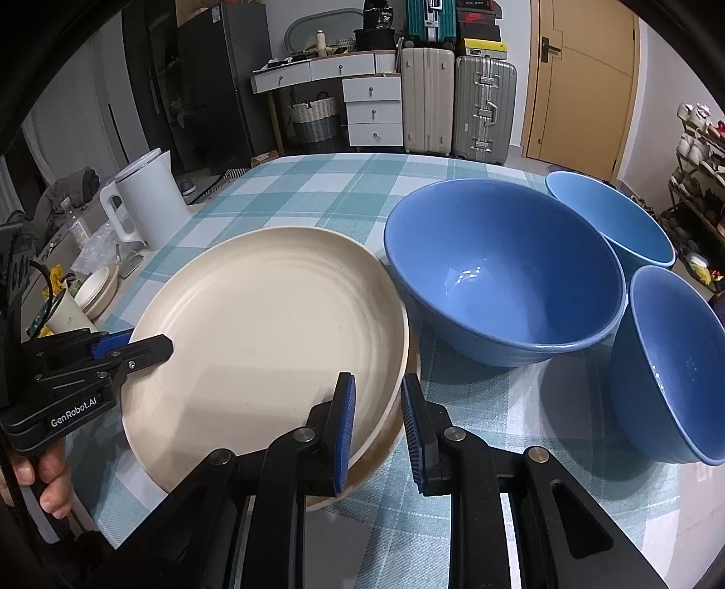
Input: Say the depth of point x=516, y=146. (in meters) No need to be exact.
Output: About 2.04 m.
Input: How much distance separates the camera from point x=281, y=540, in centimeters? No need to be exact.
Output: Around 4 cm.
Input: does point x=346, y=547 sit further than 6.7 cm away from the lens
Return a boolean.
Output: True
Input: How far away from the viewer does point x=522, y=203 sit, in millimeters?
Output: Roughly 220 mm.
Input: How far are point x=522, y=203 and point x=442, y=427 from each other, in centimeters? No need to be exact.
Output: Estimated: 23 cm.
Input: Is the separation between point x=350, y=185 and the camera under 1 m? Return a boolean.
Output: True
